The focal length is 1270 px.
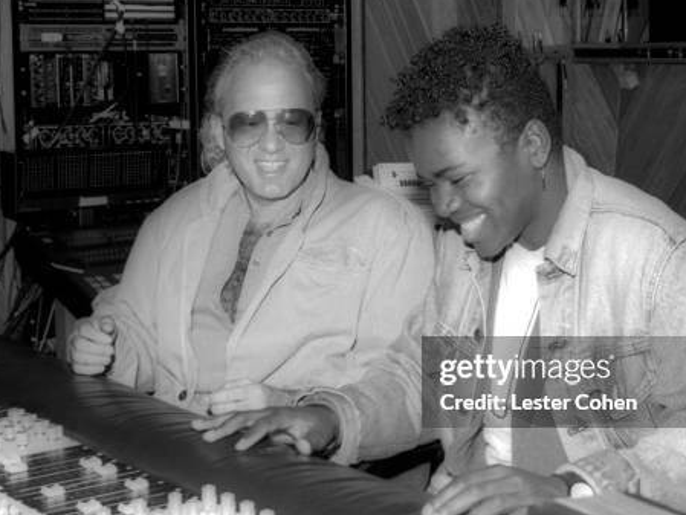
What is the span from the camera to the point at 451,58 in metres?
2.13

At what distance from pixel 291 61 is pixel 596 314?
3.15 ft

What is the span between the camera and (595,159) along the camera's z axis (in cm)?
609

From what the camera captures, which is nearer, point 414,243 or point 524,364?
point 524,364

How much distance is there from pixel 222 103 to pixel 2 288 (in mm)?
2325

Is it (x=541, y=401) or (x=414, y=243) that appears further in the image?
(x=414, y=243)

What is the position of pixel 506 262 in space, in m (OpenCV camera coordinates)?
(0.30, 0.01, 2.36)

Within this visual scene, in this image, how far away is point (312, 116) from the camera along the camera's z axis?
2773mm

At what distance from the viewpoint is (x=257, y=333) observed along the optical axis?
274cm

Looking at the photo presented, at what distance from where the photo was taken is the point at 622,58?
5.63 meters

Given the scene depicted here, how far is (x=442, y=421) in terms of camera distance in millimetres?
2464

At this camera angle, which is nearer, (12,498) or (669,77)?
(12,498)

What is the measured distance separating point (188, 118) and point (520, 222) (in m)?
3.14

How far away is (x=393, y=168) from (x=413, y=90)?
3.87 ft

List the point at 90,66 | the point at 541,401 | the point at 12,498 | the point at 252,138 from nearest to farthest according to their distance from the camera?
the point at 12,498, the point at 541,401, the point at 252,138, the point at 90,66

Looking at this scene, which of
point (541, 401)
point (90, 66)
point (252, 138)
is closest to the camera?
point (541, 401)

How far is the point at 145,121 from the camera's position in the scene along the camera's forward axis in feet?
16.5

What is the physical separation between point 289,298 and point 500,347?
1.89 feet

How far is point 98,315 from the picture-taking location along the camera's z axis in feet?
9.66

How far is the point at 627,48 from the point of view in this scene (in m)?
5.58

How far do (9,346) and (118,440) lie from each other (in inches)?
30.5

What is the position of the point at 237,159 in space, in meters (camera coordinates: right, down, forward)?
(-0.23, -0.21, 2.76)

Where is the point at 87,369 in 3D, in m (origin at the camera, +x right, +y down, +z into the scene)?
(-0.54, 0.23, 2.67)
